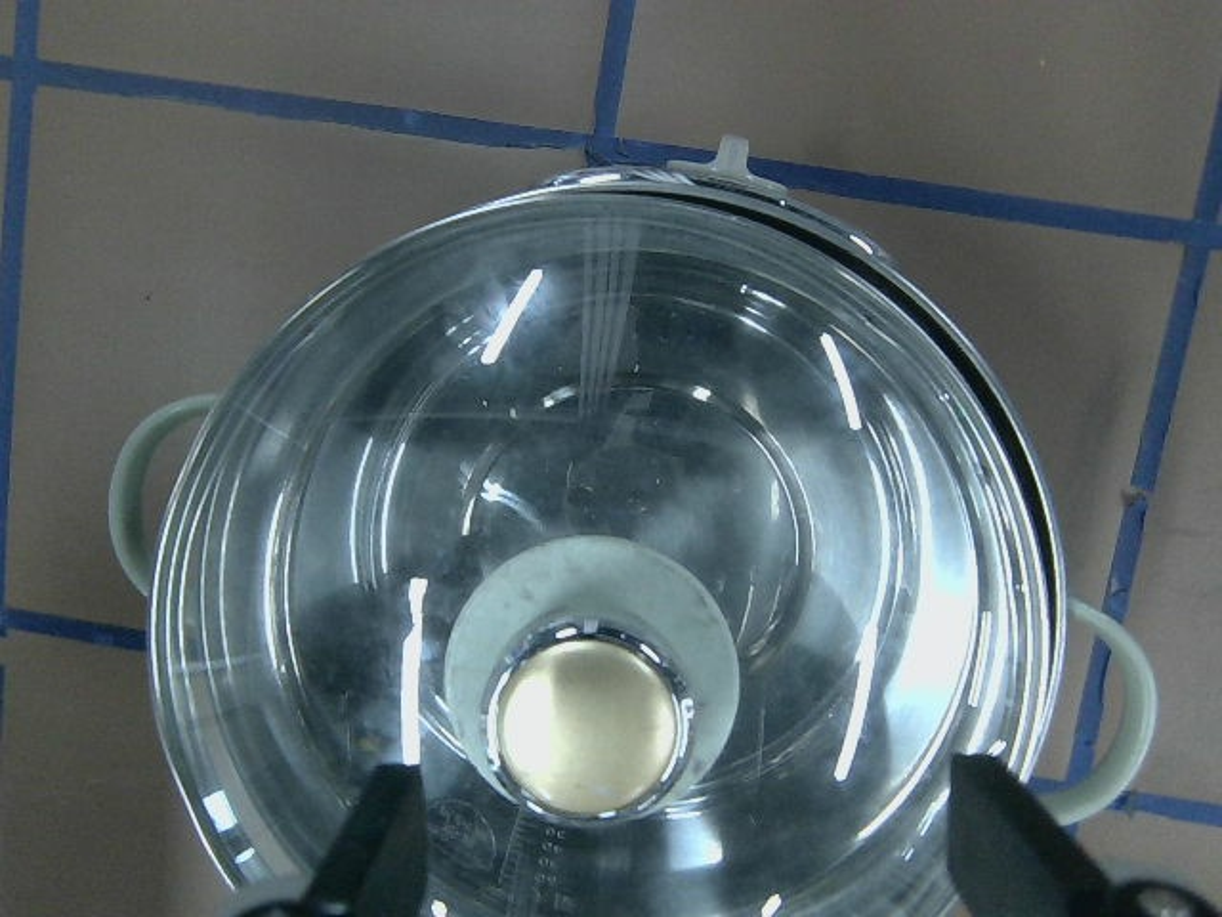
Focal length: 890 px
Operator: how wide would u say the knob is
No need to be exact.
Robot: approximately 4 cm
